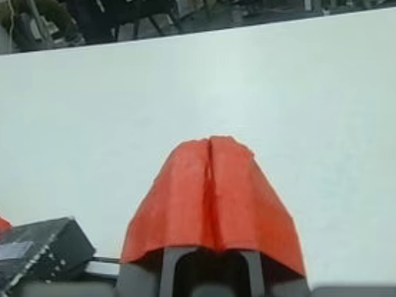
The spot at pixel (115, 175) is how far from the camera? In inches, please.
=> It's about 13.8 in away.
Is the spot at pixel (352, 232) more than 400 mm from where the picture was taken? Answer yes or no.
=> No
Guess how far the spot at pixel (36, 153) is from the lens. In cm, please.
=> 43.3 cm.
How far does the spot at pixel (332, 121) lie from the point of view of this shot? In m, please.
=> The camera is 0.361 m from the spot at pixel (332, 121).
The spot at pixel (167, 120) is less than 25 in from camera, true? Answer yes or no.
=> Yes
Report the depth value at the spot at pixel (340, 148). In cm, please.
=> Roughly 31.5 cm from the viewpoint.
